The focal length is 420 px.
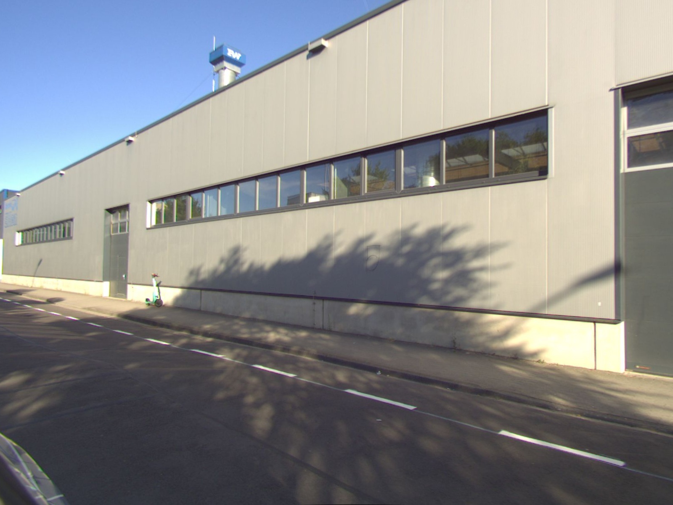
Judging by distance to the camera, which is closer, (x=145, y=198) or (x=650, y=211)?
(x=650, y=211)

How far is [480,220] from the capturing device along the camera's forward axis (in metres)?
7.70

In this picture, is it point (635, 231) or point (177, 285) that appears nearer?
point (635, 231)

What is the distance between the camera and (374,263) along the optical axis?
9.40 m

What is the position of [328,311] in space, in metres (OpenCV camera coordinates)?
(-0.19, 1.41, 10.40)

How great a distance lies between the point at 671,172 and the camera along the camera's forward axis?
5.97 metres

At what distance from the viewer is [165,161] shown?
16.9 m

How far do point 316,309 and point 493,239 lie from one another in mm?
4920

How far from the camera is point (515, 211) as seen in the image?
23.7ft

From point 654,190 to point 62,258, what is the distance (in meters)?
29.2

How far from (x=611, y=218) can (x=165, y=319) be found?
1110 centimetres

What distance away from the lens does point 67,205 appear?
25778mm

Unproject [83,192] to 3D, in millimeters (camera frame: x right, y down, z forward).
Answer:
(-13906, -3243, 23737)

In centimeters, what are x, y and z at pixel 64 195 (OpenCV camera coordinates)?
(-1665, -343, 2641)

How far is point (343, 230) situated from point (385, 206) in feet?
4.43

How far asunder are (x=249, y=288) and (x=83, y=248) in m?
15.9

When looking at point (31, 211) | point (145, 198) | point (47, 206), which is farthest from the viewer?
point (31, 211)

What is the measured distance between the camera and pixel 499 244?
7425 mm

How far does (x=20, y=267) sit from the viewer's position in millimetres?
33548

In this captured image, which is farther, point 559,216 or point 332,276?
point 332,276

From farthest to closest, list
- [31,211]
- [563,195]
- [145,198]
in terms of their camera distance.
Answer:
[31,211], [145,198], [563,195]

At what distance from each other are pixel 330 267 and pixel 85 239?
61.1 feet

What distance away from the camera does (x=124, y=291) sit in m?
20.0
